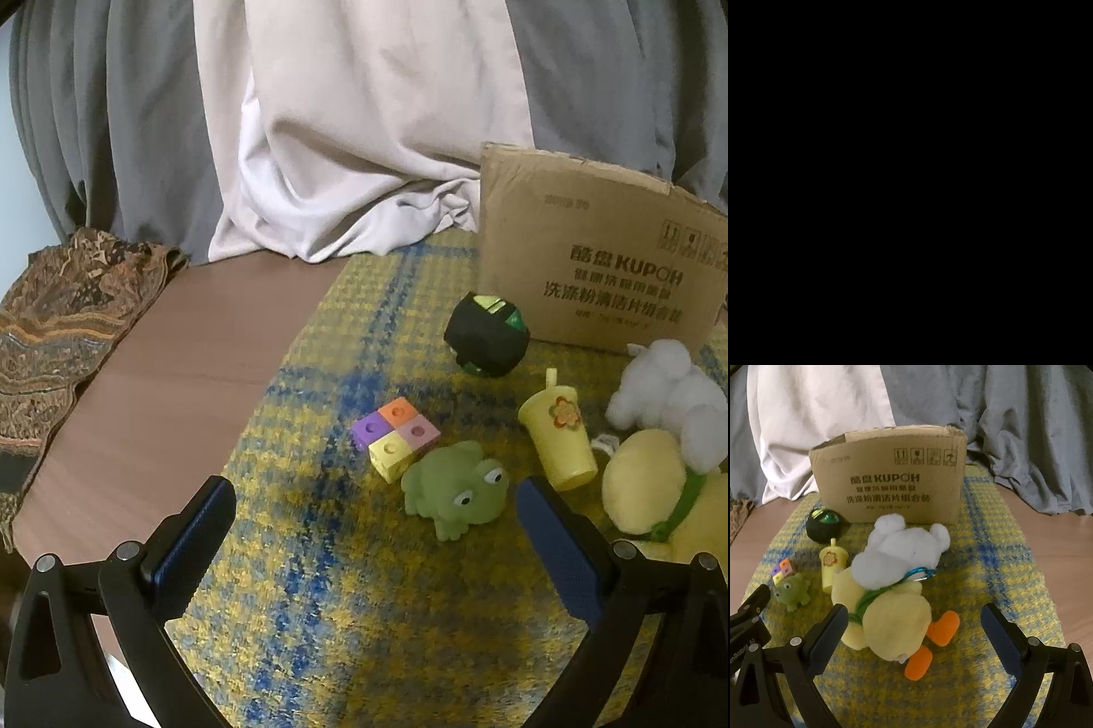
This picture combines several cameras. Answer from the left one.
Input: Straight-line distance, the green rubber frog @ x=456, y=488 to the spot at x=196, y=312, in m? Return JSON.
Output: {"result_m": 0.393}
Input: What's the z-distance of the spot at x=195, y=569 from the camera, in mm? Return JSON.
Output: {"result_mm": 73}
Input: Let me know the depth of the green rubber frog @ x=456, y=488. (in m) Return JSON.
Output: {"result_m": 0.147}
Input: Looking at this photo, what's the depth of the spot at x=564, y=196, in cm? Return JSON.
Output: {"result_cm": 18.7}
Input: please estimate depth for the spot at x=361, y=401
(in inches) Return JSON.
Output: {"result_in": 9.9}
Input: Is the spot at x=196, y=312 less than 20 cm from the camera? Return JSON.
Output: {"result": false}
